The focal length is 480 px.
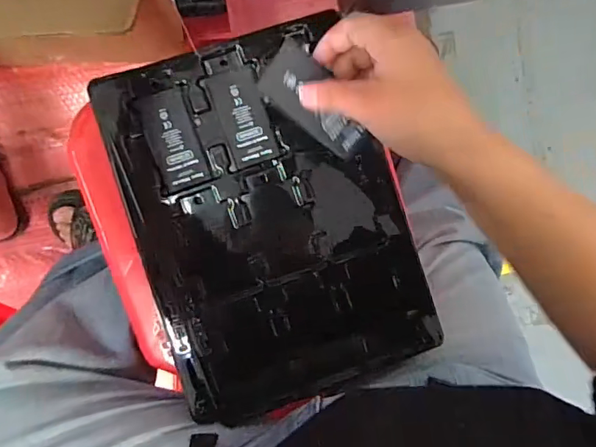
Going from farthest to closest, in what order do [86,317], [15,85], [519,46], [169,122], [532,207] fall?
1. [519,46]
2. [15,85]
3. [86,317]
4. [169,122]
5. [532,207]

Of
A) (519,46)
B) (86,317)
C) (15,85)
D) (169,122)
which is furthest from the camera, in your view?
(519,46)

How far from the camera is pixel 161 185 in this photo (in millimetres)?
429

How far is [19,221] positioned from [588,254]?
0.931 m

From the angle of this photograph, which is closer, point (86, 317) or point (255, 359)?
point (255, 359)

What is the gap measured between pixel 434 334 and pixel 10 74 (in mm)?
818

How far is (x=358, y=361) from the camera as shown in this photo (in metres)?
0.469

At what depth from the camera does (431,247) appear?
0.602 metres

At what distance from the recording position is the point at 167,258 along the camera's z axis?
441mm

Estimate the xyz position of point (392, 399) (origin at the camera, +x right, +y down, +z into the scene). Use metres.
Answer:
(0.067, 0.125, 0.343)

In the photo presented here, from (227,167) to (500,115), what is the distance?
0.785m

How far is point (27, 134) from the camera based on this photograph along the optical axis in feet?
2.955

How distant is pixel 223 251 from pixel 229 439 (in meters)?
0.169

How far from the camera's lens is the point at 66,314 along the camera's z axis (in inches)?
21.14

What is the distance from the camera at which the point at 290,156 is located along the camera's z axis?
0.435 metres

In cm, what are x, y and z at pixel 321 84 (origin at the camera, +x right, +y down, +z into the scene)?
(1.6, -9.4, 32.0)

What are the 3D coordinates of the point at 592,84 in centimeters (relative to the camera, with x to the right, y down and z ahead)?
(65.5, -30.8, 103.5)

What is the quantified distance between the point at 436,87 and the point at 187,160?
0.234 m

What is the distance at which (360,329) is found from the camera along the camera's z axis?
0.463 meters

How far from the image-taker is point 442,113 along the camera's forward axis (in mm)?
282

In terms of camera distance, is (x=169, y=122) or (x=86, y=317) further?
(x=86, y=317)

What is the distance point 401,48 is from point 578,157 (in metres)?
0.932

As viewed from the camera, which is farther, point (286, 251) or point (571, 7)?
point (571, 7)
